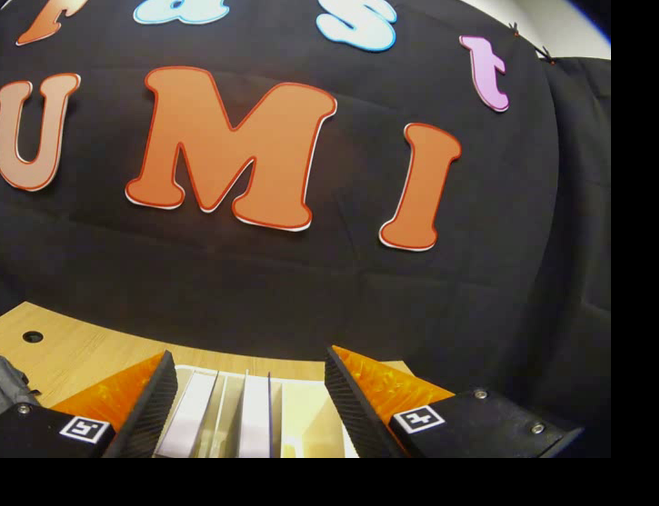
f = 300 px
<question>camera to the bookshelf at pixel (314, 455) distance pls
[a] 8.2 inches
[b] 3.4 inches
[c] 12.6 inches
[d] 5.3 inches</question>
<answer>[c]</answer>
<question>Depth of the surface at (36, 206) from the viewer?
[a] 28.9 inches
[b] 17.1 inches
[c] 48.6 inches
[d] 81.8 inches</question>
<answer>[b]</answer>
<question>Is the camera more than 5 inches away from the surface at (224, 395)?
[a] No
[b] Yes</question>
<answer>[b]</answer>
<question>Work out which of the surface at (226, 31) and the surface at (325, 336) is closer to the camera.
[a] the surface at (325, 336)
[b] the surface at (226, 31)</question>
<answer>[b]</answer>
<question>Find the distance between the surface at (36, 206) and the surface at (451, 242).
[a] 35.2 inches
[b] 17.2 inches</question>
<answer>[a]</answer>
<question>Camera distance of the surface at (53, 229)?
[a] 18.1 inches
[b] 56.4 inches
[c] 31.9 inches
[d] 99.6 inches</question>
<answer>[a]</answer>
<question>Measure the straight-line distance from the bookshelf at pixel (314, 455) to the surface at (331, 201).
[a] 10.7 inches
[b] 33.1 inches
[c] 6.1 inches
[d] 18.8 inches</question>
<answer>[d]</answer>
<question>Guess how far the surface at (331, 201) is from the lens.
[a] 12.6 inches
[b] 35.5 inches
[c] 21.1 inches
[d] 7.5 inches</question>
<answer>[c]</answer>
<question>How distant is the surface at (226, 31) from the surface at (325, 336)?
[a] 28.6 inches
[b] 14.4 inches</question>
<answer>[a]</answer>
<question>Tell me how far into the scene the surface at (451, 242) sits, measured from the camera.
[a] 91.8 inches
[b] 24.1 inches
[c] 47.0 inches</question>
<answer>[b]</answer>
